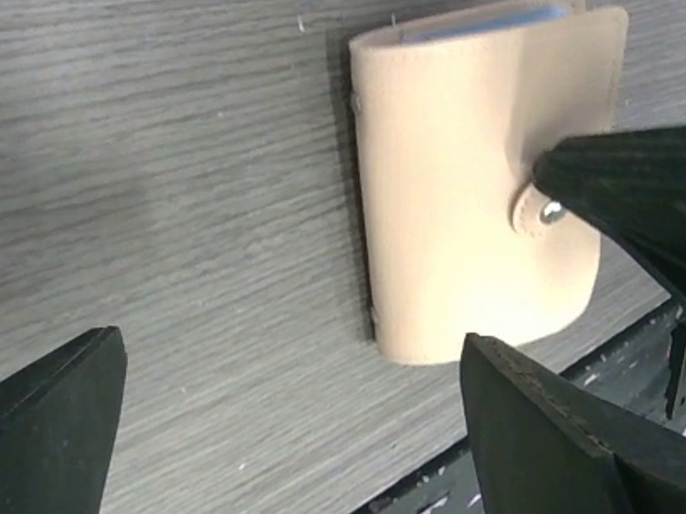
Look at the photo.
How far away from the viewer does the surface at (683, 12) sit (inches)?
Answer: Around 13.0 inches.
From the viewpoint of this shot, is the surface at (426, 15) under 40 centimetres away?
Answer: Yes.
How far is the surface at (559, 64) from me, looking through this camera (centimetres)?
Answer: Around 19.7 centimetres.
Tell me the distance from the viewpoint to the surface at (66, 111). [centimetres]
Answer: Around 15.3 centimetres.
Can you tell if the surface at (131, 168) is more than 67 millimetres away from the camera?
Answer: Yes.
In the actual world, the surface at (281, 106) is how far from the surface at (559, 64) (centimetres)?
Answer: Around 7.5 centimetres.
